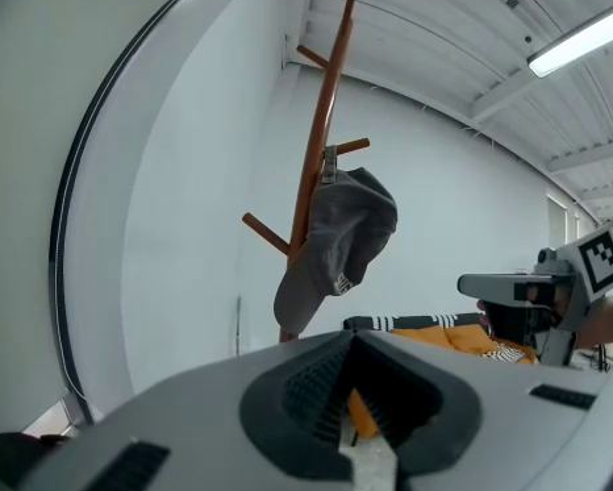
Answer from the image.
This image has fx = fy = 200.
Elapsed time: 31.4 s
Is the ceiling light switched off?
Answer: No, it's lit.
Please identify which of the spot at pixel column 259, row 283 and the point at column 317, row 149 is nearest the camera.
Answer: point at column 317, row 149
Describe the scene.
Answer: A grey cap hangs on a peg of a brown wooden stand in front of pale walls. Orange and black-and-white striped fabrics or cushions are visible lower down, and another handheld device with a black-and-white marker is at the right. Grey and black gripper parts fill the bottom of the view.
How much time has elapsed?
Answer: 31.4 s
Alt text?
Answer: A dark grey cap hangs from a wooden coat stand in a white-walled room, seen from a gripper camera.
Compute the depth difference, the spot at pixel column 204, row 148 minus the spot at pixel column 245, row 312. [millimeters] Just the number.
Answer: -643
